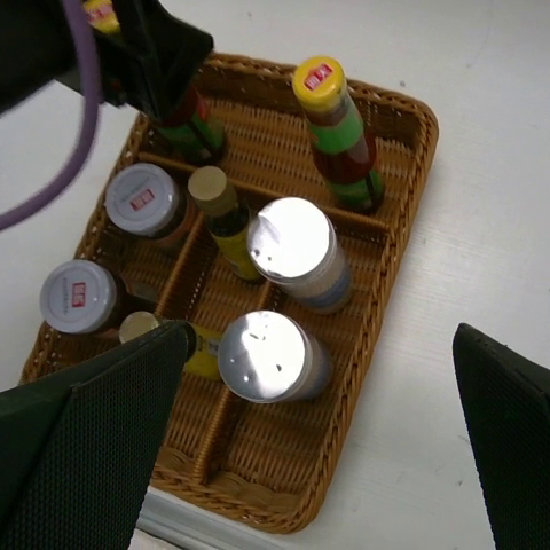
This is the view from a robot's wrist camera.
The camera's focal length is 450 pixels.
Measured from the fingertips, the jar located at x=295, y=249 is 6.1 in away.
Straight-line range from the fingertips to the sauce bottle located at x=343, y=148: 8.5 in.
Along the gripper's pointing direction, the lid located at x=78, y=297 lies ahead of the fingertips by 5.5 in.
In this image, the lid located at x=78, y=297 sits on the gripper's left.
